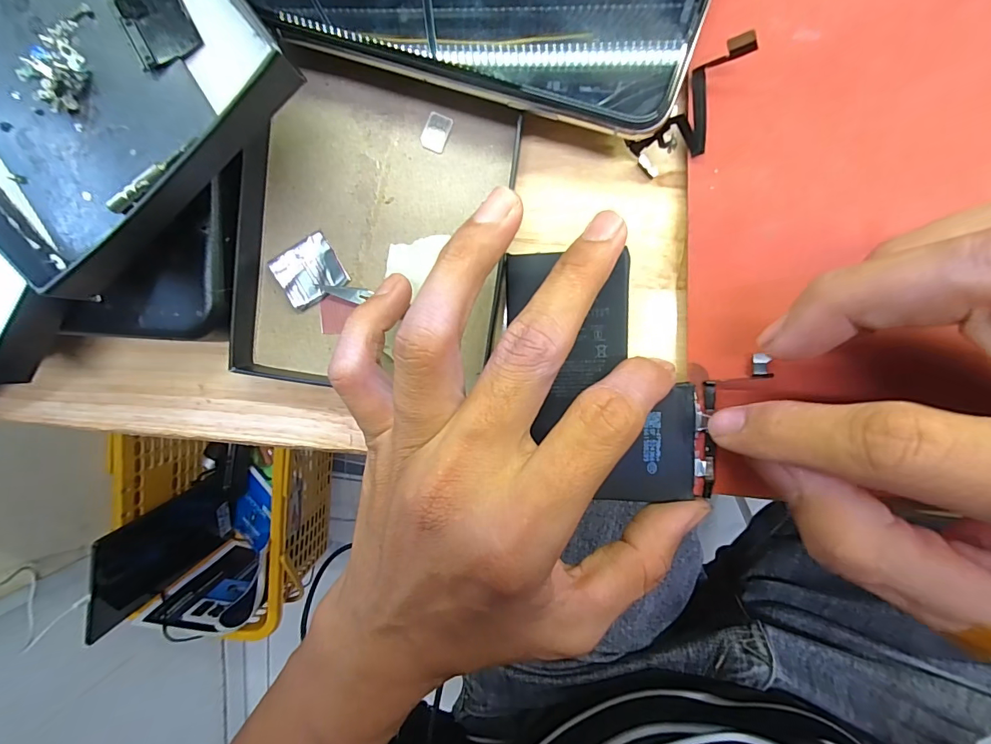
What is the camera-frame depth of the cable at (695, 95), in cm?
14.0
